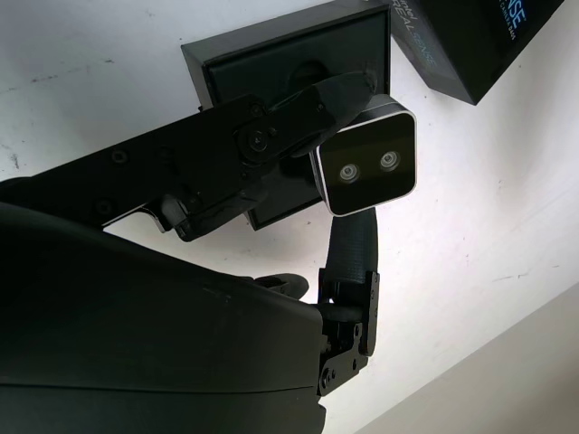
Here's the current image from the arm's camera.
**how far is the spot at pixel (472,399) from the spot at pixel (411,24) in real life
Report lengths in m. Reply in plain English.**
Close to 0.789 m.

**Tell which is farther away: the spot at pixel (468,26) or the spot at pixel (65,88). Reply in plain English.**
The spot at pixel (468,26) is further away.

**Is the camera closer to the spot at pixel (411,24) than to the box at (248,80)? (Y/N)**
N

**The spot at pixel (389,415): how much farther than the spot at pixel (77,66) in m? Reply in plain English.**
My estimate is 0.472 m.

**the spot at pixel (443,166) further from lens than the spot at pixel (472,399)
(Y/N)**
N

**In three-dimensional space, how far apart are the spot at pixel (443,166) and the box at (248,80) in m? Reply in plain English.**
Roughly 0.203 m.

